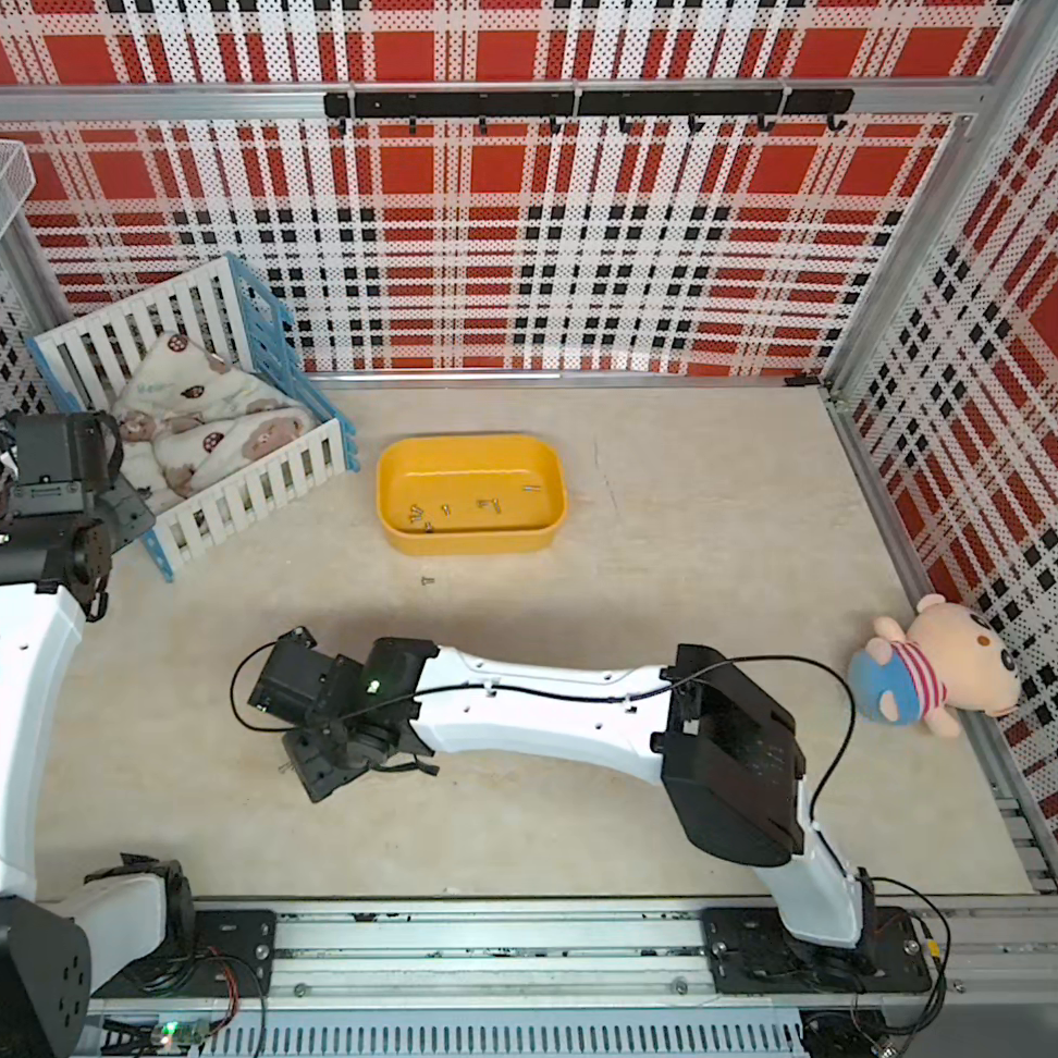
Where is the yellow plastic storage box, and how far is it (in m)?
(439, 494), 1.089 m
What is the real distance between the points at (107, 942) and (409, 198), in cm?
86.1
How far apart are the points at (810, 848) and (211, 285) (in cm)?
94.8
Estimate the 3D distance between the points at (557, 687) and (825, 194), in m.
0.828
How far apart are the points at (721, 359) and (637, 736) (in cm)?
90.8
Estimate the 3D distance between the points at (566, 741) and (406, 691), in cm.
12.2
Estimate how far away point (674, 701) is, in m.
0.496
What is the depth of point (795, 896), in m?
0.623
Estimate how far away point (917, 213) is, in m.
1.038
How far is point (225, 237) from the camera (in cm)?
109.8
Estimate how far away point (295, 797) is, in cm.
84.6
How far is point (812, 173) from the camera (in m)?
1.017
